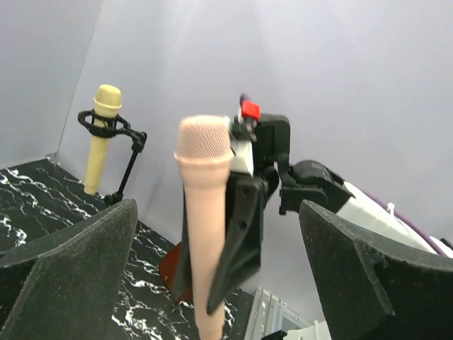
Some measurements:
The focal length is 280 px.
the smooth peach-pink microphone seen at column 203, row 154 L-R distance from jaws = Left: 0.5in.
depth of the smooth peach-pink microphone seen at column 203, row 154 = 8.6in.
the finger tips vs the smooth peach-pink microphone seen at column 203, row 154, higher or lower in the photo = Lower.
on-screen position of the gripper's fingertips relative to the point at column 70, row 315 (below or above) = Above.
